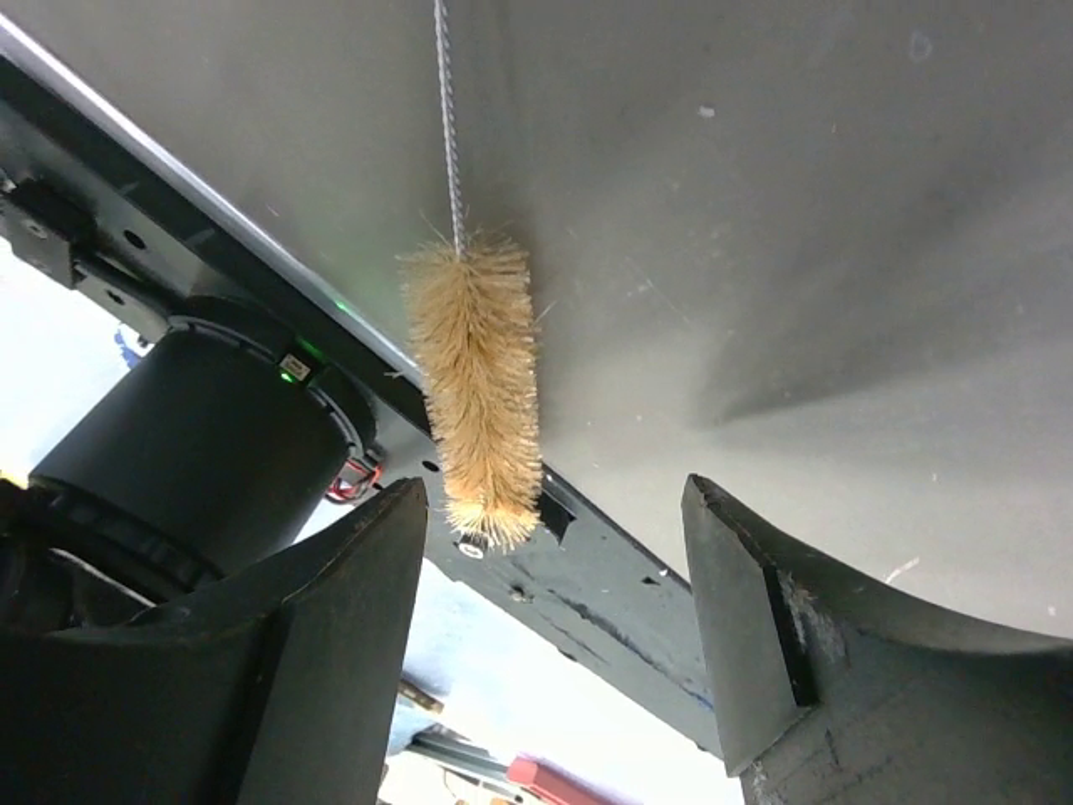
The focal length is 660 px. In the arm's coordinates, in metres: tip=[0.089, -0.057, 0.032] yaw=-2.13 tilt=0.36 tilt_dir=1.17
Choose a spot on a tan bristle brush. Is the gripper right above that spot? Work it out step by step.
Tan bristle brush: at (476, 386)
Where the gripper would land: (586, 400)
Error right in the image ≈ -0.017 m
Error up in the image ≈ 0.024 m
Image right, in the arm's axes = (cos(yaw), sin(yaw)) = (cos(-2.13), sin(-2.13)) = (-0.531, -0.848)
Image up, in the arm's axes = (-sin(yaw), cos(yaw)) = (0.848, -0.531)
Move = error right × image right + error up × image up = -0.017 × (-0.531, -0.848) + 0.024 × (0.848, -0.531) = (0.029, 0.002) m
New position = tip + move = (0.089, -0.057) + (0.029, 0.002) = (0.118, -0.055) m
Length of the move = √(0.029² + 0.002²) = 0.029 m
Lined up (within 0.02 m)? 0.029 ≥ 0.02, so no
